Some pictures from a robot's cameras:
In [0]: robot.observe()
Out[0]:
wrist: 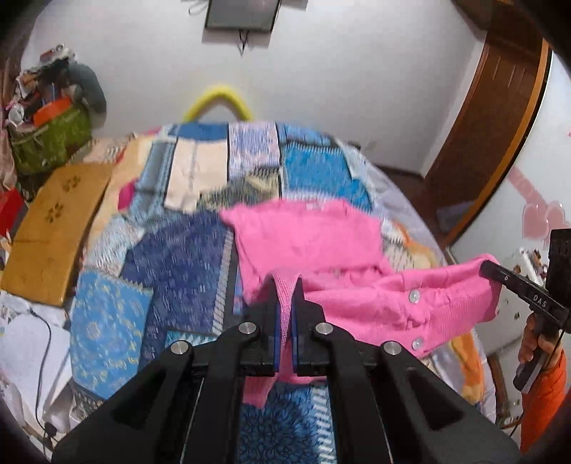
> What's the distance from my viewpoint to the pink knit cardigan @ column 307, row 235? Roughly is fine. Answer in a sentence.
Looking through the camera, the pink knit cardigan @ column 307, row 235 is about 385 mm away.
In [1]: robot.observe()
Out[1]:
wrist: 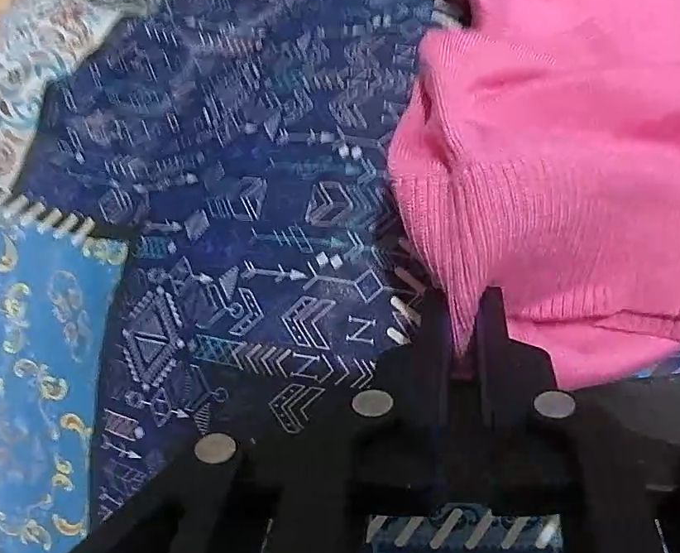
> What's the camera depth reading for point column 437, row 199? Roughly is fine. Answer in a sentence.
The distance between the lens and point column 437, row 199 is 125 mm.
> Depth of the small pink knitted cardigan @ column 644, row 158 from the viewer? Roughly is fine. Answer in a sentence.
The small pink knitted cardigan @ column 644, row 158 is at a depth of 133 mm.
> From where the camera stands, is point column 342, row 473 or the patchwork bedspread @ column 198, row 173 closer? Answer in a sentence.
Checking point column 342, row 473 against the patchwork bedspread @ column 198, row 173, the one with less depth is point column 342, row 473.
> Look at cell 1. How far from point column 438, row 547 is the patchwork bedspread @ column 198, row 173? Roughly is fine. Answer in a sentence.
Between the patchwork bedspread @ column 198, row 173 and point column 438, row 547, the distance is 156 mm.
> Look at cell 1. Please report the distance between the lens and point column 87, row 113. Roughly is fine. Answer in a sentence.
From where the picture was taken, point column 87, row 113 is about 219 mm away.
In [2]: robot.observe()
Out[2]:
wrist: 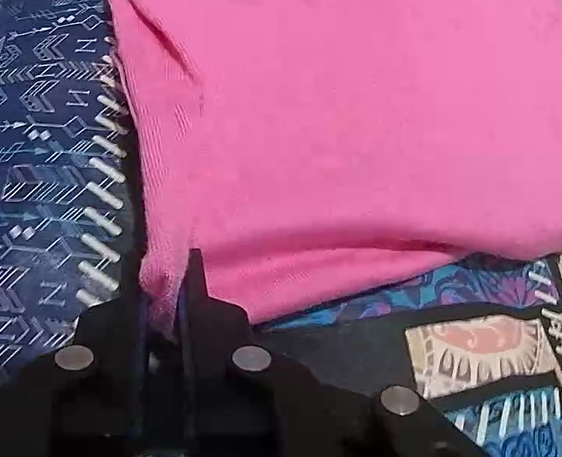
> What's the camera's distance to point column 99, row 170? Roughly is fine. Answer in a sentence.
The camera's distance to point column 99, row 170 comes out to 166 mm.
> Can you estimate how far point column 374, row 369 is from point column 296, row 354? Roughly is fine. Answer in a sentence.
The direct distance between point column 296, row 354 and point column 374, row 369 works out to 27 mm.
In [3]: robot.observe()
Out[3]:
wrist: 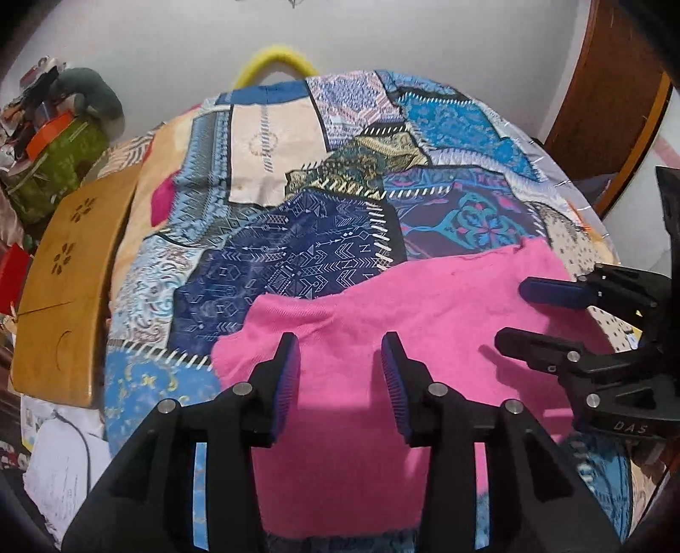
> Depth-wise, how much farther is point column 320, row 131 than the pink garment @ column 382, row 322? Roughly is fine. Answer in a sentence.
Along the optical axis, point column 320, row 131 is offset behind the pink garment @ column 382, row 322 by 265 mm.
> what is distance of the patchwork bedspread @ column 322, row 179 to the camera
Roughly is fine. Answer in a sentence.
From the lens, the patchwork bedspread @ column 322, row 179 is about 281 mm away.
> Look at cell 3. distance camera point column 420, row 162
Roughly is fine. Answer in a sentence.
The depth of point column 420, row 162 is 316 mm.
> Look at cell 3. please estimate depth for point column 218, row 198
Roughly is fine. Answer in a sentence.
The camera's distance to point column 218, row 198 comes out to 329 mm.
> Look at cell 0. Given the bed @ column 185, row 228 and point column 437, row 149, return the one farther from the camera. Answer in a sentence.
Of the bed @ column 185, row 228 and point column 437, row 149, the one farther from the camera is point column 437, row 149.
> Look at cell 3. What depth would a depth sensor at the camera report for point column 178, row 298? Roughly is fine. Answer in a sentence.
The distance from the camera to point column 178, row 298 is 212 mm.
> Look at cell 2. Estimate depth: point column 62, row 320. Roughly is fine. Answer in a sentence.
By my estimate, point column 62, row 320 is 142 mm from the camera.
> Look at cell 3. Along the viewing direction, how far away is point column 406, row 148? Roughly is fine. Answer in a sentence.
The z-distance from the camera to point column 406, row 148 is 363 mm.
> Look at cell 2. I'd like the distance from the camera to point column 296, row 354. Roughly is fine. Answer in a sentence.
The range from the camera to point column 296, row 354 is 152 mm.
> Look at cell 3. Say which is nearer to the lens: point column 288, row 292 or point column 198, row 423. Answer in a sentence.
In the comparison between point column 288, row 292 and point column 198, row 423, the closer to the camera is point column 198, row 423.
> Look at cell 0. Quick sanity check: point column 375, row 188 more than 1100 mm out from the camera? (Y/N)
N.
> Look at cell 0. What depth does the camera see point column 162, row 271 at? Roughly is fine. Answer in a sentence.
The camera's distance to point column 162, row 271 comes out to 326 mm.
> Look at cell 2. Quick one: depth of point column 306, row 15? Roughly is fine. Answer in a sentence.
Relative to the camera, point column 306, row 15 sits at a depth of 197 mm.
